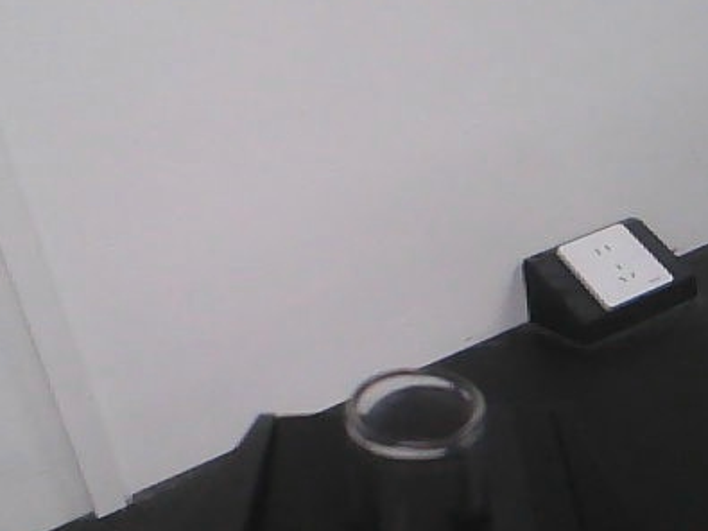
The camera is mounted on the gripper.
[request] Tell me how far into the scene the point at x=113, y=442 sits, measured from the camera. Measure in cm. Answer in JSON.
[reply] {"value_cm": 73.3}
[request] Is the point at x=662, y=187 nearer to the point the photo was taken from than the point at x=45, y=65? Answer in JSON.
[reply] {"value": false}
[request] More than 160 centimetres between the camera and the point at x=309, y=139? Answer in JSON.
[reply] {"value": false}
